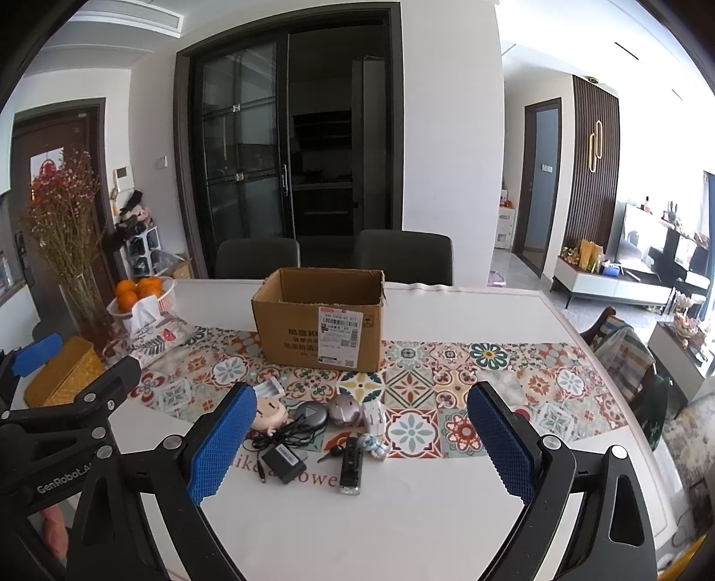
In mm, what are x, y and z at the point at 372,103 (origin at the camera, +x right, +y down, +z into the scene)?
(73, -1299, 1405)

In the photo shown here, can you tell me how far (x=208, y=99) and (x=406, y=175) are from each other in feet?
4.983

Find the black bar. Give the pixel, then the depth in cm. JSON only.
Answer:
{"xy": [351, 467], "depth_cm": 33.1}

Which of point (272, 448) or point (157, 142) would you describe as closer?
point (272, 448)

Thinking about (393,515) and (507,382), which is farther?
(507,382)

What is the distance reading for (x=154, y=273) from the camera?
66.55 inches

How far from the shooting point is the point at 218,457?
0.248ft

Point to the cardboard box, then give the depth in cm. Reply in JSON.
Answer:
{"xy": [320, 317], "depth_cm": 46.3}

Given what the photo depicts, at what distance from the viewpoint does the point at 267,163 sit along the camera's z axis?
1563mm

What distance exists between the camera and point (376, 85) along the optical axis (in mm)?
1331

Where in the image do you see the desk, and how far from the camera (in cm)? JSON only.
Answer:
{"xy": [402, 513], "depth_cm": 28.7}

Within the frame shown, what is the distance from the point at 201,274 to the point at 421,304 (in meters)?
1.874

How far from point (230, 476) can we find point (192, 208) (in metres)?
1.998

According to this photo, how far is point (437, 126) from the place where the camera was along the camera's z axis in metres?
1.265

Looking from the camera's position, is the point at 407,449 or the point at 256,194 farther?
the point at 256,194

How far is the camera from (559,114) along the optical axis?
5.804 feet

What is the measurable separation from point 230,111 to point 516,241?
12.261 feet

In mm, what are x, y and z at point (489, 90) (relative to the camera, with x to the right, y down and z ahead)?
(746, -1263, 1094)

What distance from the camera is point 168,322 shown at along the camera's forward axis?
0.570m

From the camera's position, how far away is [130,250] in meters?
1.585
